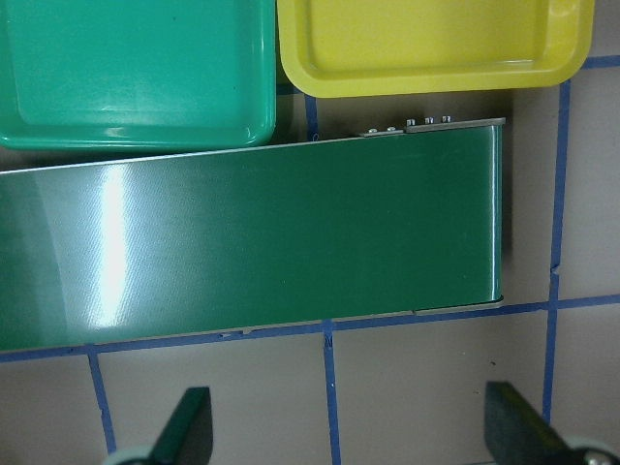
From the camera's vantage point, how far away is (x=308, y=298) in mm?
379

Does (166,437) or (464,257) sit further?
(464,257)

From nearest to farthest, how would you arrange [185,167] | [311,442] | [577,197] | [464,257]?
[185,167] < [464,257] < [577,197] < [311,442]

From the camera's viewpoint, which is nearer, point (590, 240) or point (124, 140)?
point (124, 140)

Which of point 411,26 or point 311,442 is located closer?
point 411,26

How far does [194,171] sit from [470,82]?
0.790 feet

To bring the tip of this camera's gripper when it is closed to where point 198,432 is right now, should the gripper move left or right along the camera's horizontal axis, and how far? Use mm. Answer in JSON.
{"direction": "left", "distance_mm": 45}

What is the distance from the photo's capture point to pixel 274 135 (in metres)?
0.41

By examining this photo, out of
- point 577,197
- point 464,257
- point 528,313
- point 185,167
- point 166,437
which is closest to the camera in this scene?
point 166,437

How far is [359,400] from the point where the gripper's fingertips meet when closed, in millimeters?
354

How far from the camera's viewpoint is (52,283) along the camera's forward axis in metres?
0.37

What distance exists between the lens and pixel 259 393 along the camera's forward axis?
48.2 cm

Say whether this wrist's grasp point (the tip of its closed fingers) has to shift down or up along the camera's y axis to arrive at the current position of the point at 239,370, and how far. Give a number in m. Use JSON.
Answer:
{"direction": "down", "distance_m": 0.087}

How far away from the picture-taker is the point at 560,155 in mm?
427

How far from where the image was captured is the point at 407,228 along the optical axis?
0.37m

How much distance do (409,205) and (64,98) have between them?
0.31 m

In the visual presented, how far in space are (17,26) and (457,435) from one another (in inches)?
23.28

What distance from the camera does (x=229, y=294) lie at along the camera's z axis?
376 millimetres

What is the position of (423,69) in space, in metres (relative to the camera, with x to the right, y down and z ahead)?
(0.099, -0.145, 0.399)

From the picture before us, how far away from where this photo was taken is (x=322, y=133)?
416 millimetres

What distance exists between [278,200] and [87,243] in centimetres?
15.8

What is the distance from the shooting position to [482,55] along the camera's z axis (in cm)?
40.2

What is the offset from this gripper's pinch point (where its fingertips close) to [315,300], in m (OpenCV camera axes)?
(-0.009, 0.000, 0.219)

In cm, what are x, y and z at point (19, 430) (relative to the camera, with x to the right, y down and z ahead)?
(-31.6, 21.4, 48.3)

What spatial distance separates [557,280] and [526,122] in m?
0.17

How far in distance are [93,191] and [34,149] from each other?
0.08 metres

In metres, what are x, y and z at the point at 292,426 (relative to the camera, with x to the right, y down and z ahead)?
(-0.022, 0.213, 0.494)
